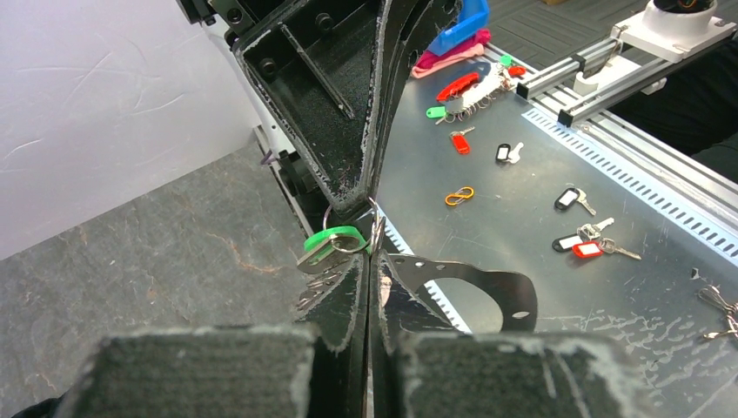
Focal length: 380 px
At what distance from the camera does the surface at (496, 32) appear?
approximately 99.9 inches
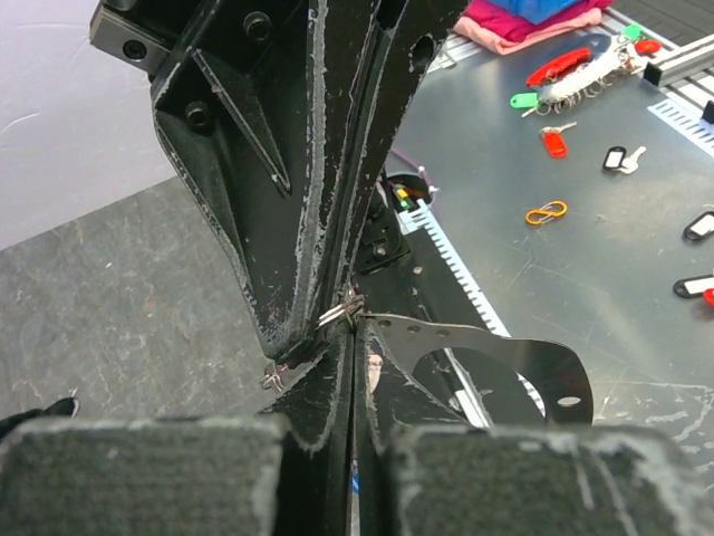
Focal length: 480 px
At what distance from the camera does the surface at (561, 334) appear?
approximately 19.4 inches
